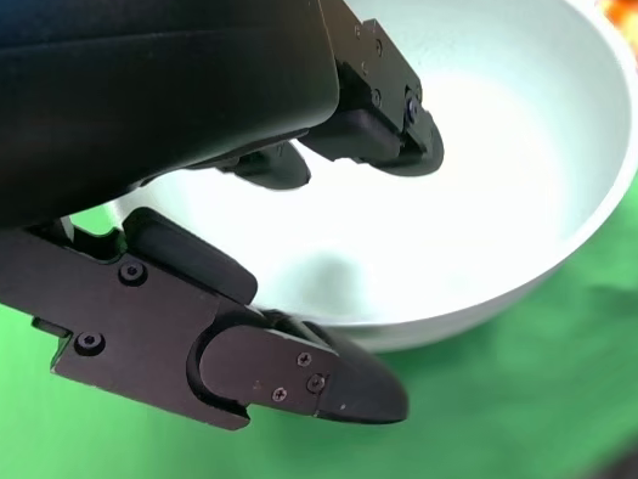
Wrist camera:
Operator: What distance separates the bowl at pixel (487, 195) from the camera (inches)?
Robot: 9.8 inches
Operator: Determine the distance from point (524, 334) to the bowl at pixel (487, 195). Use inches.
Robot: 2.9 inches
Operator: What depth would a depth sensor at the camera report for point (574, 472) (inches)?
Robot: 7.4 inches
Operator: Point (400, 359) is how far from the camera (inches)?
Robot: 8.9 inches
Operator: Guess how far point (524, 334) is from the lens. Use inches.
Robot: 8.8 inches
